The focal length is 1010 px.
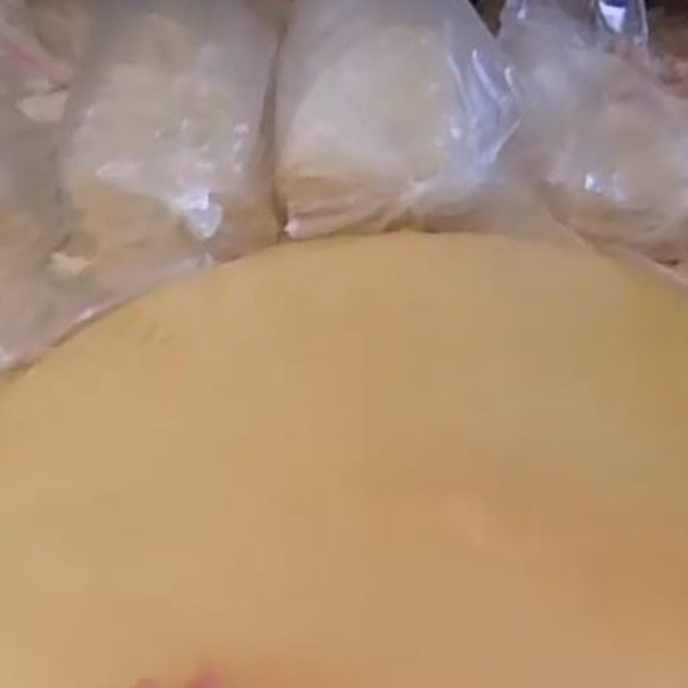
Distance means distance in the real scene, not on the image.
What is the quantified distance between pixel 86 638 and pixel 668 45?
0.753 meters

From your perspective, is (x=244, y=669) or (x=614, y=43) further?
(x=614, y=43)

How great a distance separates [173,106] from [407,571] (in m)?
0.380

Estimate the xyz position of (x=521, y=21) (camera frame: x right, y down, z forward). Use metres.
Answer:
(0.150, -0.273, 0.844)

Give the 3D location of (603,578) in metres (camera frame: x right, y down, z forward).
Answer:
(0.125, 0.113, 0.487)

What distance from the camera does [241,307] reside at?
669mm

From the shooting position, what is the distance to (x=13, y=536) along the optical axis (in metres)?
0.553

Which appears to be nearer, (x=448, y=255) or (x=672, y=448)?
(x=672, y=448)

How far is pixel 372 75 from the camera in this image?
2.287 ft

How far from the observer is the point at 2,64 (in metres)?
0.972

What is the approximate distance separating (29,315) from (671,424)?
0.411 m

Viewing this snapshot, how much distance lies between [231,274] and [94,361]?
4.29 inches

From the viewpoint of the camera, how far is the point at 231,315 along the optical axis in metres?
0.664

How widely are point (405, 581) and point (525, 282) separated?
0.873 feet

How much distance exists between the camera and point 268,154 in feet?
2.467

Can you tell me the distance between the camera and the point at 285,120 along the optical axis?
2.402ft

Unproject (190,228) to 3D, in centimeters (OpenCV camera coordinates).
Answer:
(-10.5, -7.9, 69.8)

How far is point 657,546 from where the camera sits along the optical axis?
19.69 inches

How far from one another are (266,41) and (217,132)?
6.13 inches

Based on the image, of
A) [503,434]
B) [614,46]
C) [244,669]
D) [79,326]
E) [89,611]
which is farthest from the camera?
[614,46]

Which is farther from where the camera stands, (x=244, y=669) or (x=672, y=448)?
(x=672, y=448)

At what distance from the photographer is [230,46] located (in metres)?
0.793

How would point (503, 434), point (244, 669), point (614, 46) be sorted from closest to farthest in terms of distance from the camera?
point (244, 669) → point (503, 434) → point (614, 46)
